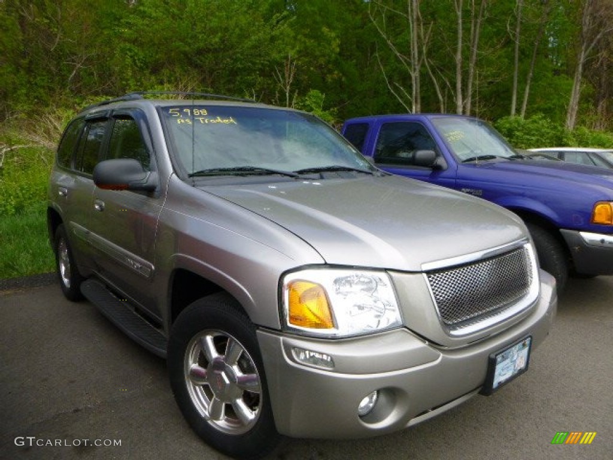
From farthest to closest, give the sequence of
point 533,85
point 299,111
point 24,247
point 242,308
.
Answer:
1. point 533,85
2. point 24,247
3. point 299,111
4. point 242,308

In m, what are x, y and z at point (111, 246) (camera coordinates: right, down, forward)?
(-1.30, 0.11, 3.26)

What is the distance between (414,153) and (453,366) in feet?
10.6

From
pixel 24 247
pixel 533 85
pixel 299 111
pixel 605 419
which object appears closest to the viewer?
pixel 605 419

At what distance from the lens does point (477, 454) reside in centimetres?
240

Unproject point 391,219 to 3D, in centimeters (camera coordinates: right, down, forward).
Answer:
(41, -5, 235)

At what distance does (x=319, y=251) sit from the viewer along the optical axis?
198cm

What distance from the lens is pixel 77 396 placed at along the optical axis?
117 inches

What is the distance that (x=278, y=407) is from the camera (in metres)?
1.95

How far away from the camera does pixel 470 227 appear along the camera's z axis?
240 centimetres

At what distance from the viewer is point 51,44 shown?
59.3 feet

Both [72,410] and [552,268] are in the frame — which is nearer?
[72,410]

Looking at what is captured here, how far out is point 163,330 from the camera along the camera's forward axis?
2854mm

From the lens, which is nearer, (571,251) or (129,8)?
(571,251)

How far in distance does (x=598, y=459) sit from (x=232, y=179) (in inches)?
92.5

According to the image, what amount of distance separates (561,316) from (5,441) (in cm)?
413

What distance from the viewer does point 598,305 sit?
4.48 meters

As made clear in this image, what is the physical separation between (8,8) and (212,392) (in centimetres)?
1998

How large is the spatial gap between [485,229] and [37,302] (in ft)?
13.4

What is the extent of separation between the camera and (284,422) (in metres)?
1.95

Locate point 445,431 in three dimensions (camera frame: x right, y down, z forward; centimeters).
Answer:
(73, 106, 257)

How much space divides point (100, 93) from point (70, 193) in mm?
15371

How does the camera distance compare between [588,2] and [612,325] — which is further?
[588,2]
